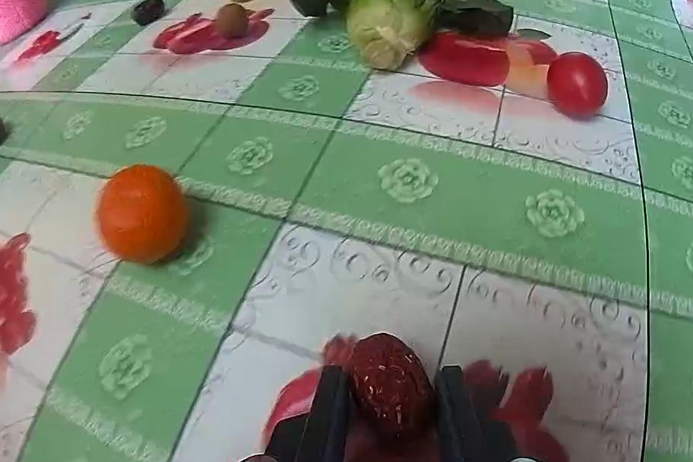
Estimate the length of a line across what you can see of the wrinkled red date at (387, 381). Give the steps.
Physical size: about 3.0 cm
Opposite edges: (367, 337), (414, 439)
Apparent size = sqrt((414 - 367)^2 + (439 - 337)^2) = 112 px
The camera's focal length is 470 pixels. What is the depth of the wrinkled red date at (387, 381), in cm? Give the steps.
Distance = focal length * physical size / apparent size = 470 * 3.0 / 112 = 12.6 cm
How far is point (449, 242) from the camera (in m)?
0.162
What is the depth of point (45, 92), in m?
0.247
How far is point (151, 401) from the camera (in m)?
0.130
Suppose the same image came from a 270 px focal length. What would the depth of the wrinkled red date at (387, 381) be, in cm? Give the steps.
Distance = focal length * physical size / apparent size = 270 * 3.0 / 112 = 7.2 cm
